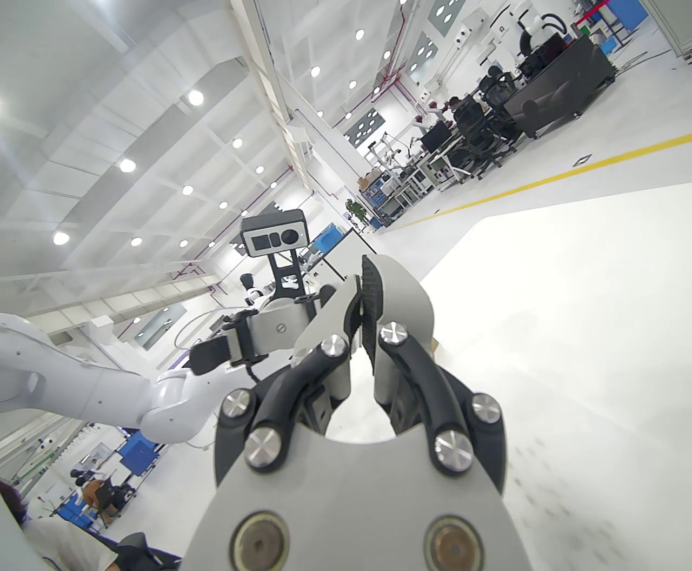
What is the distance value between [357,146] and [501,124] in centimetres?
377.5

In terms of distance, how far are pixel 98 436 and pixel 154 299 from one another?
2.76 metres

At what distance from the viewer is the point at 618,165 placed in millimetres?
1468

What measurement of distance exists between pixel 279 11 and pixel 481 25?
14.350 ft

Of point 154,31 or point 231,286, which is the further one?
point 231,286

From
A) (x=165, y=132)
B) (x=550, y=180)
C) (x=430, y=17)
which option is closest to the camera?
(x=550, y=180)

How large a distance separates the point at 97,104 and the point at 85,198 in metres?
1.34

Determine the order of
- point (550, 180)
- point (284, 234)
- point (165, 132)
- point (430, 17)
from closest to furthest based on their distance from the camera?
point (284, 234) < point (550, 180) < point (165, 132) < point (430, 17)

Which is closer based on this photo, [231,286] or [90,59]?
[90,59]

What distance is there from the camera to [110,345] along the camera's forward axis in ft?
14.38

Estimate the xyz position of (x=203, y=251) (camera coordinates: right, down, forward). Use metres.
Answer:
(-3.626, -0.556, 6.435)

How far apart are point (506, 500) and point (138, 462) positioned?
5.70 meters

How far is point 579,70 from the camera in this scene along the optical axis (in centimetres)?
251.9

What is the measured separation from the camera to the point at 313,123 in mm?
5260

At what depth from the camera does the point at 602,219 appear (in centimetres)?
31.1

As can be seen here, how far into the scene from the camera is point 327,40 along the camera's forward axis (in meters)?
4.36

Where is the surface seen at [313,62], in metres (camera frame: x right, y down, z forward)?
(-0.602, -3.917, 4.614)

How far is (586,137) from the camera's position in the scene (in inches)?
83.60

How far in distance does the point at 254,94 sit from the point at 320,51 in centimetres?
147.5

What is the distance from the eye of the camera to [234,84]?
365.8 cm

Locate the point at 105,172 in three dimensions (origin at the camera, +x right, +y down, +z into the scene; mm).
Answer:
(-3147, -1312, 3108)

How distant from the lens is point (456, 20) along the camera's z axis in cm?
543.0
